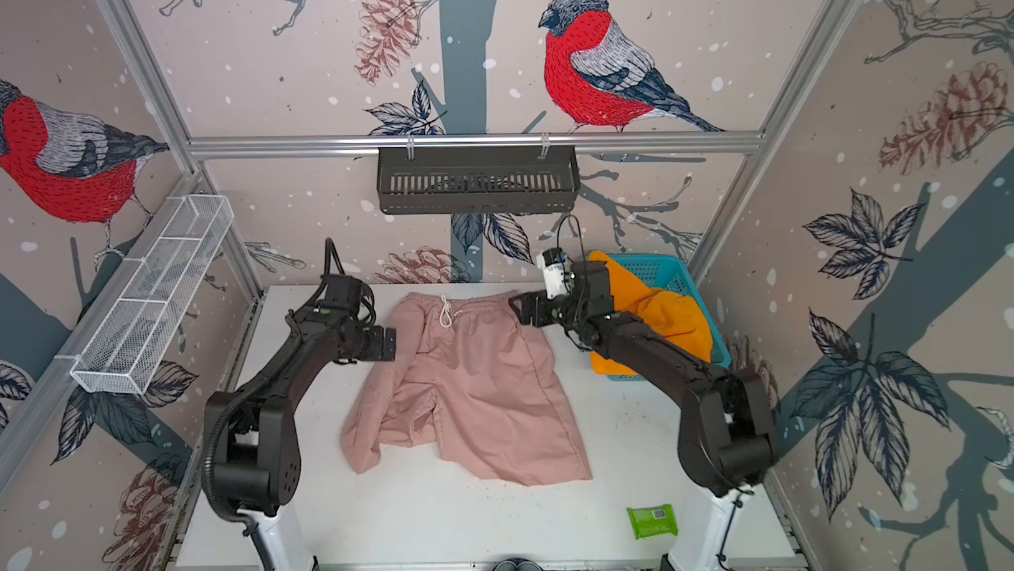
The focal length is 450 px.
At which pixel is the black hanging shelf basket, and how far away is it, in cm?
(542, 179), 95.5 cm
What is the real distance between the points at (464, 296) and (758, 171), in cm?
71.2
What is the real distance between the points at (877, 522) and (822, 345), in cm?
28.7
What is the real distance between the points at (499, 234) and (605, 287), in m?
0.459
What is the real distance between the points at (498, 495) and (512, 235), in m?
0.632
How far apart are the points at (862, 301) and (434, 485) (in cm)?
78.5
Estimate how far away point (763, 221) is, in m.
0.981
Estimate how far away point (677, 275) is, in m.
1.140
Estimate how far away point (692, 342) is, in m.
0.940
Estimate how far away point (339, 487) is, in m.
0.892
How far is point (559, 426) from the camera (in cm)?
94.8
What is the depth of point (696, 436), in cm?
52.5
